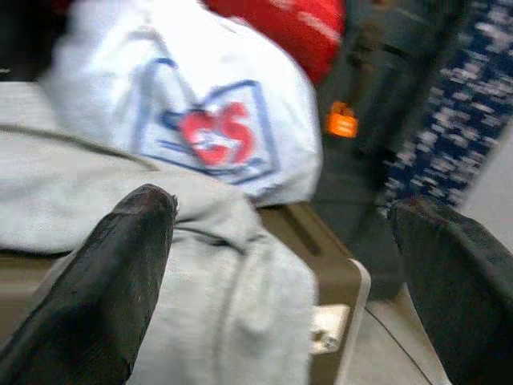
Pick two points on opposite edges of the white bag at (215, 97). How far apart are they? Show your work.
Actual size ≈ 30.4 cm
Edge pixels: (63, 39), (319, 138)
Apparent size = √((319 - 63)² + (138 - 39)²) = 274 px
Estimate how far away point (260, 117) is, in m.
0.354
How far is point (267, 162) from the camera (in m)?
0.366
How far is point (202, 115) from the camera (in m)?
0.320
